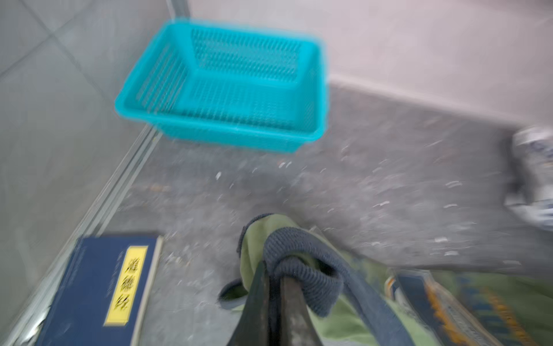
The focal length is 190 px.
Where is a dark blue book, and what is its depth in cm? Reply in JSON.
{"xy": [96, 311], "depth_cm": 26.7}
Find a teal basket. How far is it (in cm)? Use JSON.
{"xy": [225, 85], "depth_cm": 49.1}
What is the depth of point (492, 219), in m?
0.384
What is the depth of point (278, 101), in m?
0.481
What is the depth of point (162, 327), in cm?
27.5
